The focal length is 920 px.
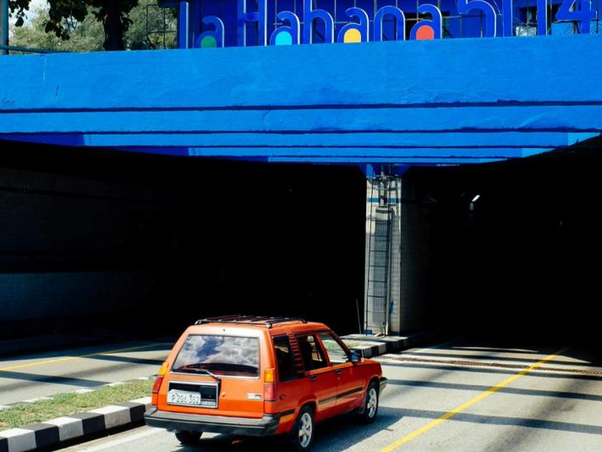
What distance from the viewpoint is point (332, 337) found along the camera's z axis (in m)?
12.3

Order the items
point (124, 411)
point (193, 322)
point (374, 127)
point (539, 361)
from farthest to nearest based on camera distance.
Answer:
point (193, 322)
point (539, 361)
point (374, 127)
point (124, 411)

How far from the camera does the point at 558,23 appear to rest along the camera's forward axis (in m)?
29.8

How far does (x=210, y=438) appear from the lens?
11.6m

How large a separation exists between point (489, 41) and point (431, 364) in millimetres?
9930

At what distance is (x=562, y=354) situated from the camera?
72.1 feet

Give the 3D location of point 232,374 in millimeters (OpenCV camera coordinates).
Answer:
(-778, 1677, 10358)

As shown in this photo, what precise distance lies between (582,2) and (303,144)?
1579 centimetres

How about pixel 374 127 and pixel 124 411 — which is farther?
pixel 374 127

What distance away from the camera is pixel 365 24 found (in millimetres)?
30681

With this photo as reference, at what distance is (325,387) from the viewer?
11.3 m

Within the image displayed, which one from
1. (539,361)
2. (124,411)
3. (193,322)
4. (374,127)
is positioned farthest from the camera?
(193,322)

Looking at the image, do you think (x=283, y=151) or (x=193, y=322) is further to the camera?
(x=193, y=322)

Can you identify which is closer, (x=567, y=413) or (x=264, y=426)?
(x=264, y=426)

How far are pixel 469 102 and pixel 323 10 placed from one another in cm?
2044

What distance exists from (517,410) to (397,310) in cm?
1036

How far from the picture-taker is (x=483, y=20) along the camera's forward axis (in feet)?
100

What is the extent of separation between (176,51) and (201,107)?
0.90m

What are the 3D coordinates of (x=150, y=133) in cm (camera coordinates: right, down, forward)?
(-285, -175, 1738)

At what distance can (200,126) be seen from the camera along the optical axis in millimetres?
15740

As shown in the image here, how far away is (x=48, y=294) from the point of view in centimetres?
2611

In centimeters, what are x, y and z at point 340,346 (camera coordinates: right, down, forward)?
(53, 163, 1236)

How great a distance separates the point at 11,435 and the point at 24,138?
10787 millimetres
